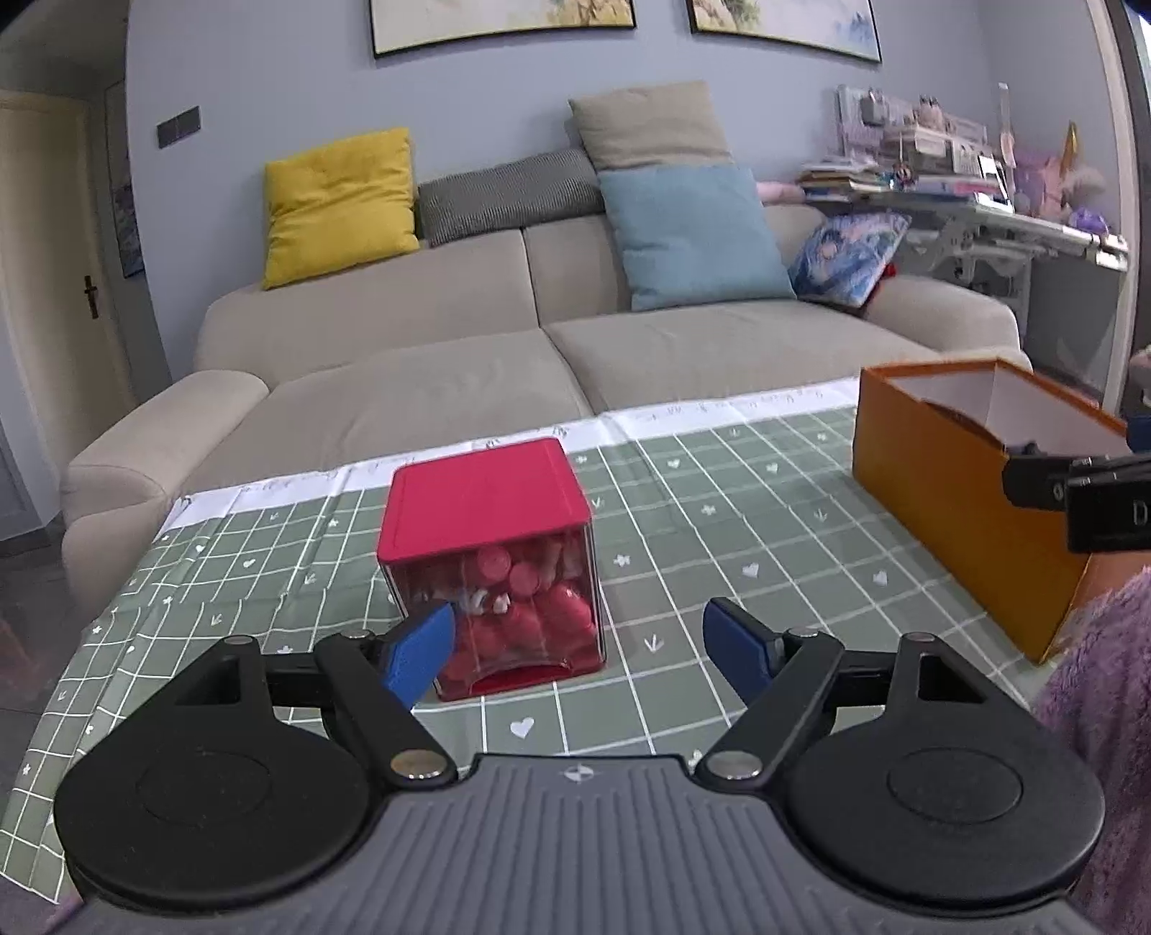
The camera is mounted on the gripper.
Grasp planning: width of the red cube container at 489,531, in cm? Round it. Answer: The red cube container at 489,531: about 12 centimeters.
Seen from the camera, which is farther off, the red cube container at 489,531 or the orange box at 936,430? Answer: The orange box is the farther one.
